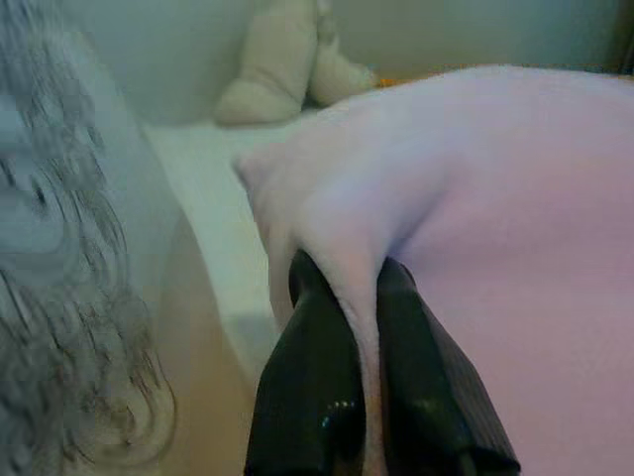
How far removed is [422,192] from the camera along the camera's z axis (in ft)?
0.351

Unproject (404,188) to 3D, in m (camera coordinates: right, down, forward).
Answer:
(0.022, -0.013, 0.105)

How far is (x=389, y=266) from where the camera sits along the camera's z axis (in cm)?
8.1

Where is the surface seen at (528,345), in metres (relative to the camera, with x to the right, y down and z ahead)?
(0.046, 0.024, 0.090)

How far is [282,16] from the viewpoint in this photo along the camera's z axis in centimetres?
97.9

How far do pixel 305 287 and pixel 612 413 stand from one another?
0.067 meters

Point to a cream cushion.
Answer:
(282, 60)

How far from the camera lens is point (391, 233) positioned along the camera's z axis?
0.092 metres

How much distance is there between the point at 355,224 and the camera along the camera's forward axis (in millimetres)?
84

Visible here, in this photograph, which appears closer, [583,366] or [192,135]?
[583,366]

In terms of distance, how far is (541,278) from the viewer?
0.105 meters

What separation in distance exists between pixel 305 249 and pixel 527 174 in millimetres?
82

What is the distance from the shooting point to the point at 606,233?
116 millimetres

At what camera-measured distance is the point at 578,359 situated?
0.088 meters

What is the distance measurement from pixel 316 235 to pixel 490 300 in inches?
1.91

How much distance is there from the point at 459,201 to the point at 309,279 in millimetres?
57

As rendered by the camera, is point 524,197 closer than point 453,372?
No

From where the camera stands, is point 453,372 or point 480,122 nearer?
point 453,372
